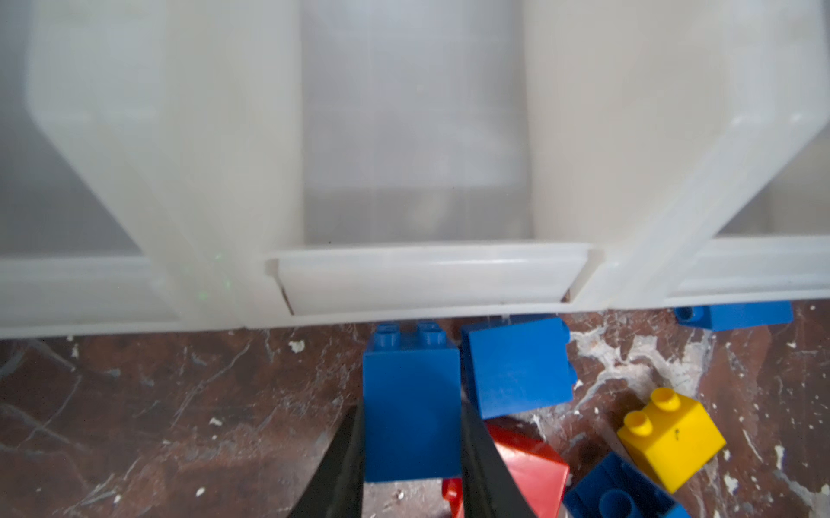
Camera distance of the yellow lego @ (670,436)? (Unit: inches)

I'd say 4.6in.

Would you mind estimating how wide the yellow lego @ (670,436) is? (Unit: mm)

Somewhere near 35mm.

